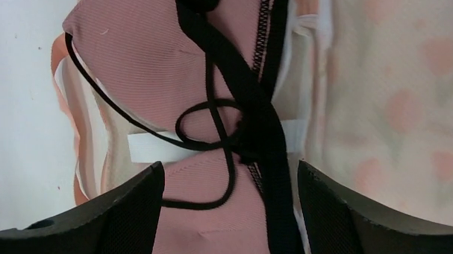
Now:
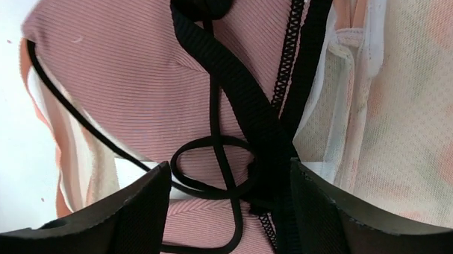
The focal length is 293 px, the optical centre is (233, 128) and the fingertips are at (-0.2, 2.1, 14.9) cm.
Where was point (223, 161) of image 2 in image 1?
[217, 120]
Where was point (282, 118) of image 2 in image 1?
[261, 82]
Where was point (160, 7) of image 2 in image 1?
[167, 4]
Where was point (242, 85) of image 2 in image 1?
[229, 58]
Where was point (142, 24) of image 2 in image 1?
[153, 18]
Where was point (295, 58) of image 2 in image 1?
[267, 34]
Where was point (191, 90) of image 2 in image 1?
[191, 68]
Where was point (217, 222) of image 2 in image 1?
[214, 173]
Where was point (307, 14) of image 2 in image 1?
[273, 1]
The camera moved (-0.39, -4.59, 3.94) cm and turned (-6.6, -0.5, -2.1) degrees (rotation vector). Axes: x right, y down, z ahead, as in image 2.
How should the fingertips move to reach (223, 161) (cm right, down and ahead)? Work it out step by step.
In image 1: (217, 120)
Lens distortion: small
Corrected for the turn = (217, 120) rotated by (6.6, 0.5, 2.1) degrees = (220, 85)
Disparity in y = 85 - 161 = -76 px
Pixels from centre = 85 - 128 = -43 px
Depth = (focal length · move down - pixels from centre · move ahead) / disparity = (293 · (-4.59) - (-43) · 3.94) / (-76) = (-1344.87 - (-169.42)) / (-76) = -1175.45 / (-76) = 15.5 cm
Right of the camera = (x - centre x) · depth / focal length = (223 - 233) · 15.5 / 293 = -0.5 cm
Down from the camera = (y - centre y) · depth / focal length = (161 - 128) · 15.5 / 293 = 1.7 cm
From the fingertips = (right, down, depth) - fingertips = (-0.5, 1.7, 15.5) - (-0.2, 2.1, 14.9) = (-0.3, -0.4, 0.6) cm
Would the fingertips close on that exact spot? maybe
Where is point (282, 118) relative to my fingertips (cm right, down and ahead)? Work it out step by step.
In image 1: (261, 82)
Lens distortion: small
Corrected for the turn = (261, 82) rotated by (6.6, 0.5, 2.1) degrees = (267, 48)
Disparity in y = 48 - 118 = -70 px
Pixels from centre = 48 - 128 = -80 px
Depth = (focal length · move down - pixels from centre · move ahead) / disparity = (293 · (-4.59) - (-80) · 3.94) / (-70) = (-1344.87 - (-315.2)) / (-70) = -1029.67 / (-70) = 14.7 cm
Right of the camera = (x - centre x) · depth / focal length = (282 - 233) · 14.7 / 293 = 2.5 cm
Down from the camera = (y - centre y) · depth / focal length = (118 - 128) · 14.7 / 293 = -0.5 cm
From the fingertips = (right, down, depth) - fingertips = (2.5, -0.5, 14.7) - (-0.2, 2.1, 14.9) = (2.7, -2.6, -0.2) cm
Would the fingertips close on that exact spot? no
